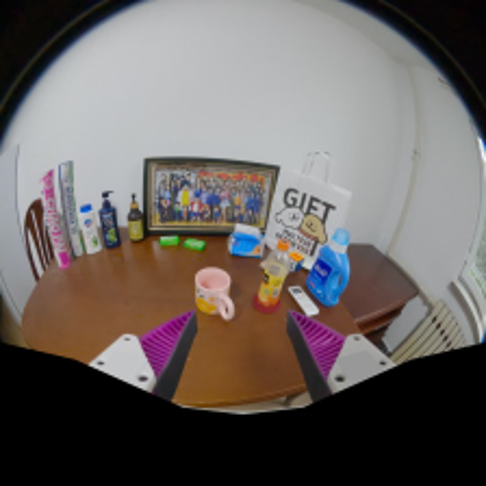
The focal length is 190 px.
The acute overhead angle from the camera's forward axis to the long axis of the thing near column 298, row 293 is 23 degrees.
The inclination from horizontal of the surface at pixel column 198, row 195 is 79 degrees.
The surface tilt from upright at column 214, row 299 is 2 degrees.
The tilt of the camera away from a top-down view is 61 degrees.
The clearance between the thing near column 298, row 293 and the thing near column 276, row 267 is 6.7 cm.
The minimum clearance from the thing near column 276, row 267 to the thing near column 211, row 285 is 7.6 cm.
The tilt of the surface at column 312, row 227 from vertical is 1 degree.
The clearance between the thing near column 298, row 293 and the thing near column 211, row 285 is 20.8 cm.
